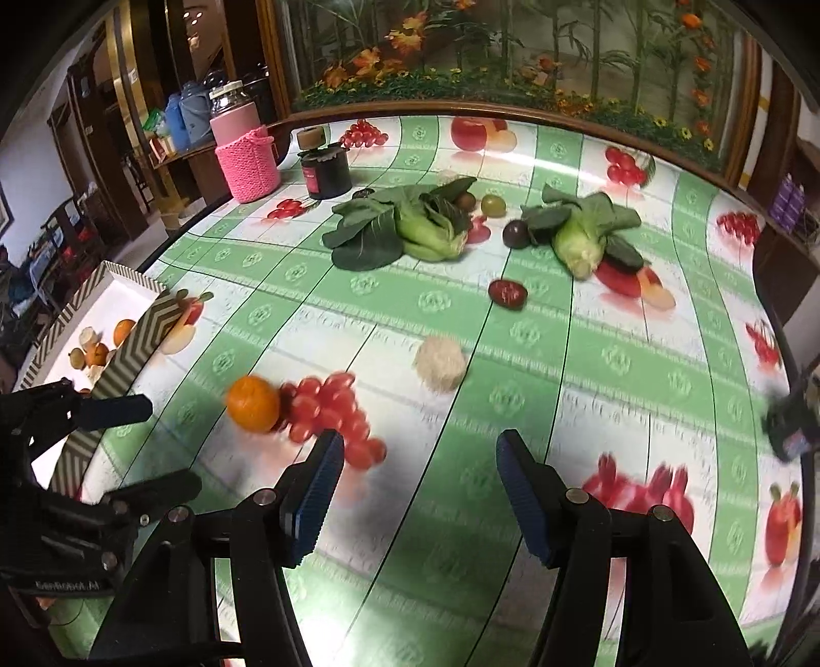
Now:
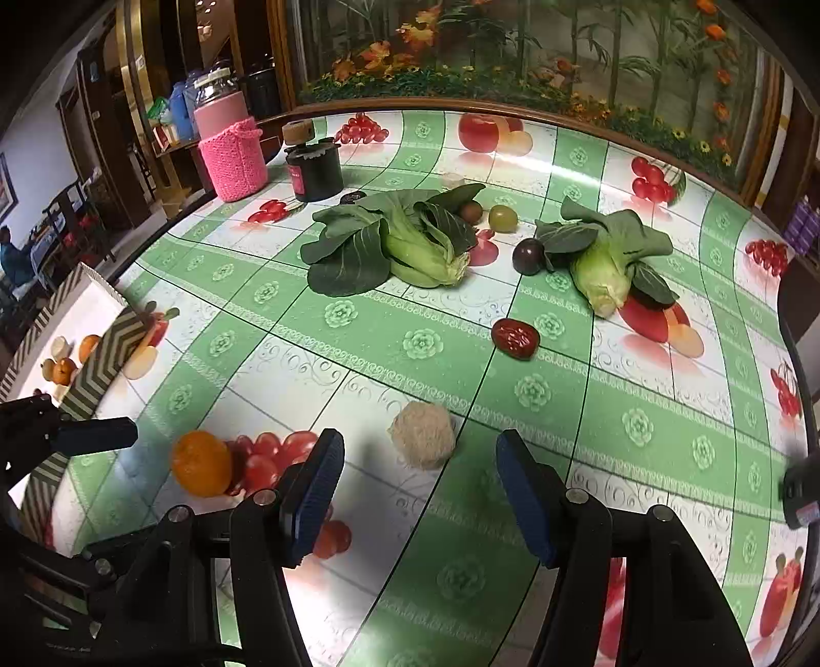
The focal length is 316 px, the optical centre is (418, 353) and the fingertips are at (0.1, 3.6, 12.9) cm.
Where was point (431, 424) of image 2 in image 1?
[446, 351]
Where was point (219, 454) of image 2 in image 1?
[269, 393]
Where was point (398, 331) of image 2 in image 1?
[413, 294]
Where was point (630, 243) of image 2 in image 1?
[600, 218]
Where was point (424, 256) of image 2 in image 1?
[431, 234]
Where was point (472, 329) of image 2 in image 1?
[472, 290]
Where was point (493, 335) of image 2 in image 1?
[490, 292]
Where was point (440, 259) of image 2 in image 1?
[444, 237]
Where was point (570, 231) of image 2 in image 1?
[549, 211]
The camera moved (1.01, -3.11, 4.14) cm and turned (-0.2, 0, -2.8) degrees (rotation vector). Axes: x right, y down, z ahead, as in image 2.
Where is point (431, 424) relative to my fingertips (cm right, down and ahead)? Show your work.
Match in image 1: (446, 351)
Lens distortion: small
Without the rotation = (446, 351) rotated by (0.2, 0, 2.8) degrees = (446, 351)
Shift in y = 351 - 424 = -73 px
Pixels from centre = 351 - 353 = -2 px
Depth = (focal length * move down - pixels from centre * move ahead) / shift = (316 * (-3.11) - (-2) * 4.14) / (-73) = (-982.76 - (-8.28)) / (-73) = -974.48 / (-73) = 13.3 cm
Right of the camera = (x - centre x) * depth / focal length = (431 - 418) * 13.3 / 316 = 0.5 cm
Down from the camera = (y - centre y) * depth / focal length = (424 - 353) * 13.3 / 316 = 3.0 cm
Offset = (right, down, depth) - fingertips = (0.5, 3.0, 13.3) - (0.1, 3.6, 12.9) = (0.4, -0.6, 0.4) cm
Between the fingers? maybe
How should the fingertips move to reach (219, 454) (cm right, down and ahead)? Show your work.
Match in image 1: (269, 393)
Lens distortion: too large to triangulate
Depth ≈ 12.1 cm
Right of the camera ≈ -9.4 cm
Down from the camera ≈ 4.8 cm
Offset = (right, down, depth) - fingertips = (-9.4, 4.8, 12.1) - (0.1, 3.6, 12.9) = (-9.5, 1.2, -0.8) cm
Between the fingers? no
